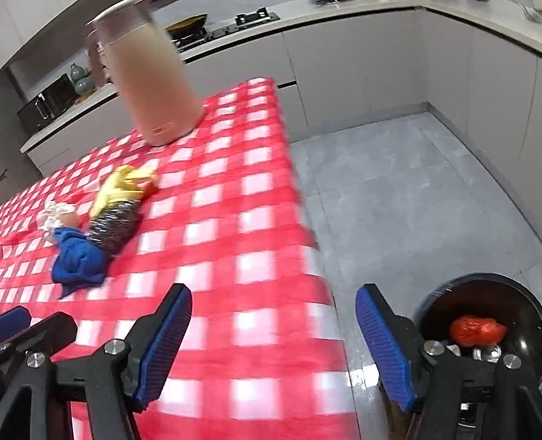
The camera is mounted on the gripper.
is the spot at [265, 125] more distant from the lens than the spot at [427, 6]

no

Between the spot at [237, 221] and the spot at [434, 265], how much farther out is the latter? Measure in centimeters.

approx. 77.4 cm

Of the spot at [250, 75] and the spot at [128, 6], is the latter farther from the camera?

no

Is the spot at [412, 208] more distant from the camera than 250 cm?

no

